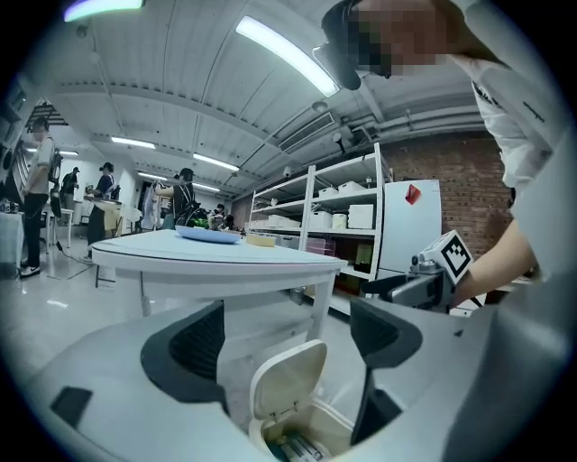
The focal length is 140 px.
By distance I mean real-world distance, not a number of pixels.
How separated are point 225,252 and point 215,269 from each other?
0.12 metres

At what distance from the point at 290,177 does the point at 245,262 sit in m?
3.88

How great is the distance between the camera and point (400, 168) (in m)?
1.52

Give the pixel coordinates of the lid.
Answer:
[288, 378]

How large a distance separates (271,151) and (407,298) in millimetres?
3687

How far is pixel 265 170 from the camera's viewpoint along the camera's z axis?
13.455ft

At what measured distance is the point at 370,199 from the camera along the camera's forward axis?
1425 millimetres

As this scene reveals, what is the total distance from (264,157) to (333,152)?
191.8cm

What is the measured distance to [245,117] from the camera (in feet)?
6.66

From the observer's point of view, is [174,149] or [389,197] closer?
[389,197]

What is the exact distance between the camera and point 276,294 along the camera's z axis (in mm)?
596

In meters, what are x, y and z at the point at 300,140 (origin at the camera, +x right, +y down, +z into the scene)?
(0.252, -1.713, 2.201)

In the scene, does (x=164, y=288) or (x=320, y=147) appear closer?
(x=164, y=288)

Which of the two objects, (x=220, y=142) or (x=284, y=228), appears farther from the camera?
(x=220, y=142)

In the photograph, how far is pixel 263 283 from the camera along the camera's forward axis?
27.1 cm

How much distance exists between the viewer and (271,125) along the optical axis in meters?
2.23

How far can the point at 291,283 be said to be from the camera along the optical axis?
32.4cm

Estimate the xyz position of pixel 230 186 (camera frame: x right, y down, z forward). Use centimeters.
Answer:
(-240.0, -201.8, 537.2)
